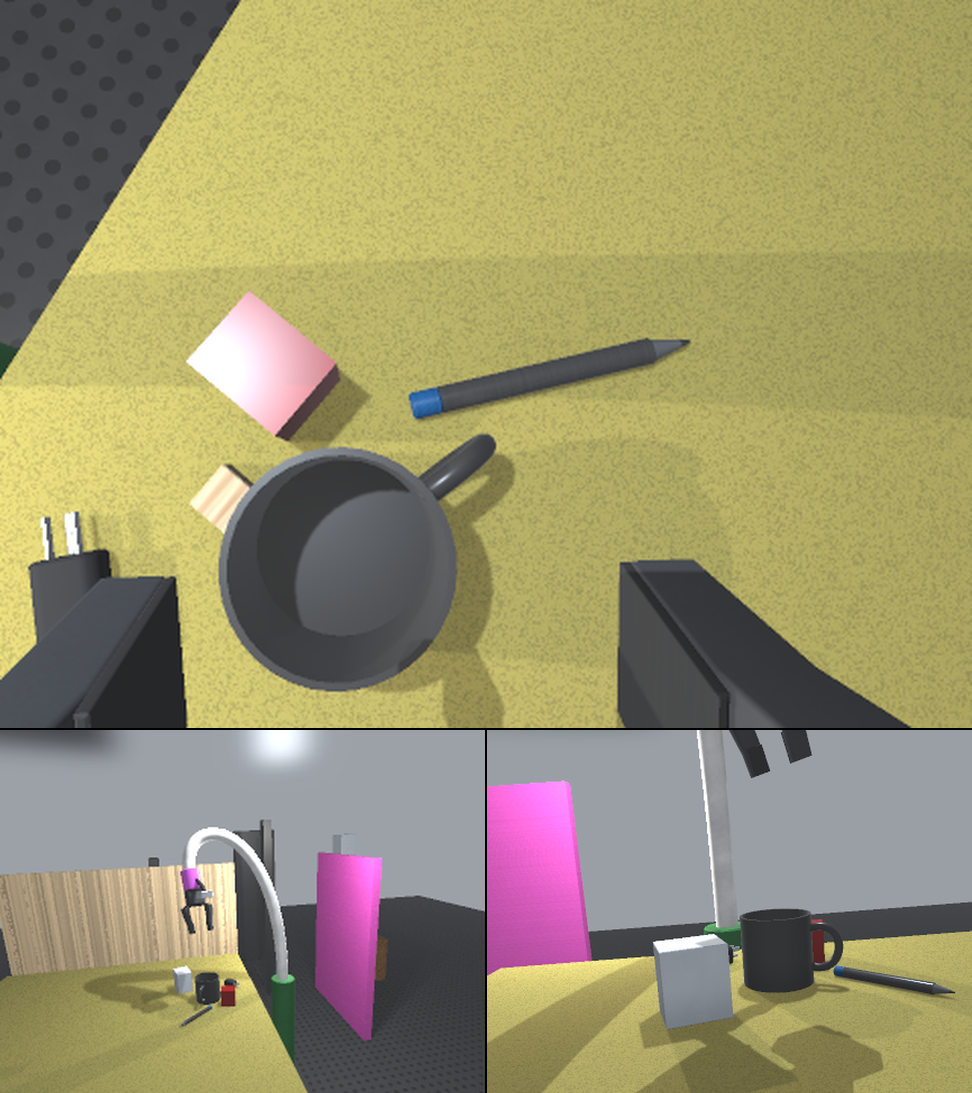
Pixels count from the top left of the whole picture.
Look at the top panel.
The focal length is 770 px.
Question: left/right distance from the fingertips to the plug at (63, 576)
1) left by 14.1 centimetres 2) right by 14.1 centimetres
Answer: 1)

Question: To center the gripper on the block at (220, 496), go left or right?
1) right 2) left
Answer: 2)

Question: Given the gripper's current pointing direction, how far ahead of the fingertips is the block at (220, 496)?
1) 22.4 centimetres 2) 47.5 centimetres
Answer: 1)

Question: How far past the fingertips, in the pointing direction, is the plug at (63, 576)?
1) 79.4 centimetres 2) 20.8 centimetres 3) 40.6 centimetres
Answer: 2)

